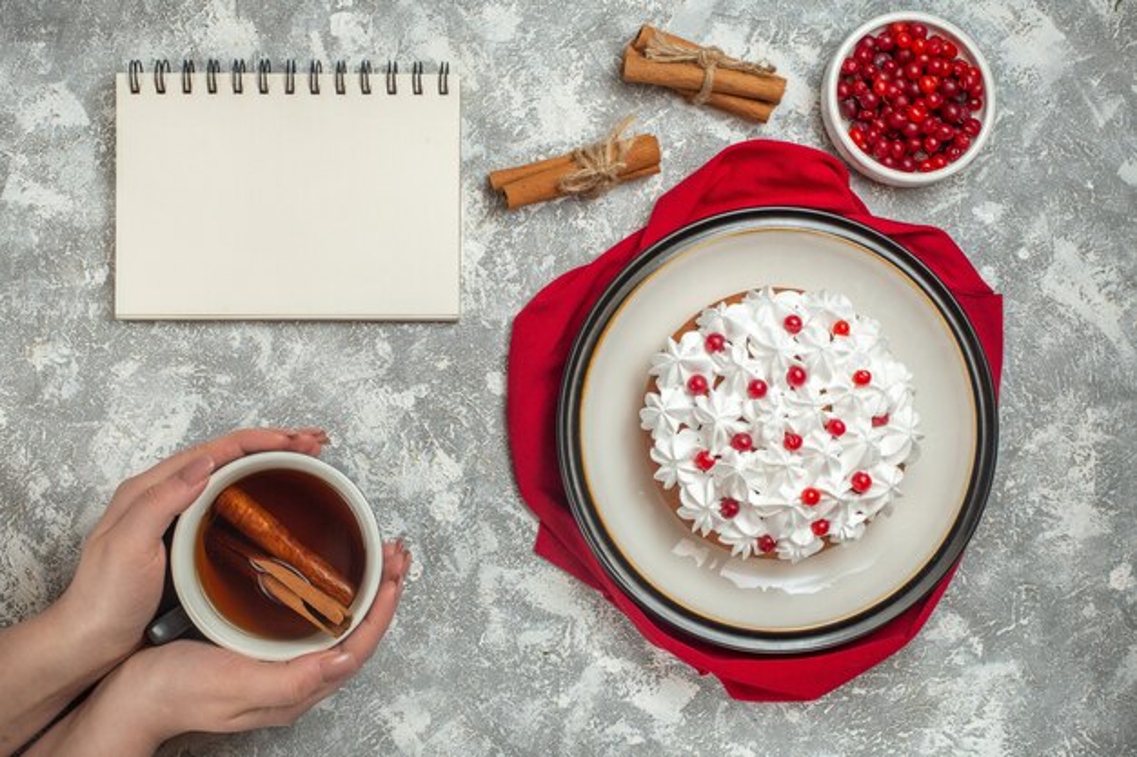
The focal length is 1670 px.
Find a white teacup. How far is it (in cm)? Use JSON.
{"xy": [202, 603], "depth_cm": 88.1}
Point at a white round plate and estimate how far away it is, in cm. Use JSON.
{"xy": [772, 583], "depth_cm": 101.1}
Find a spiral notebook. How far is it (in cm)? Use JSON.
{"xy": [286, 195], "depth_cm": 103.0}
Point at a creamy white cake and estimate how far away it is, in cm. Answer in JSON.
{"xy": [781, 423], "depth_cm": 93.3}
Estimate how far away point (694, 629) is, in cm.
99.9
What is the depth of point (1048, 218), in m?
1.063
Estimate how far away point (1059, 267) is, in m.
1.063
